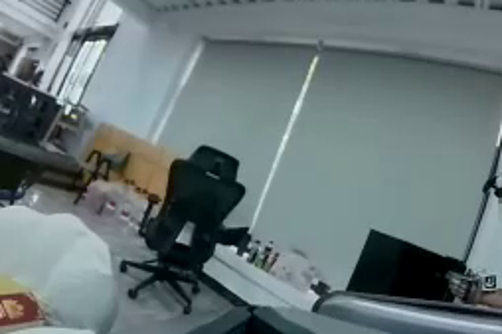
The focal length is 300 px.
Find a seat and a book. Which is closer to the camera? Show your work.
Seat: at (202, 198), depth ≈ 200.5 cm
Book: at (18, 311), depth ≈ 89.4 cm
Compare the depths: 89.4 < 200.5
Closer: book
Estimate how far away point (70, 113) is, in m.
4.595
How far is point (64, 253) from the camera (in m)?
1.196
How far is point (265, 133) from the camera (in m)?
3.053
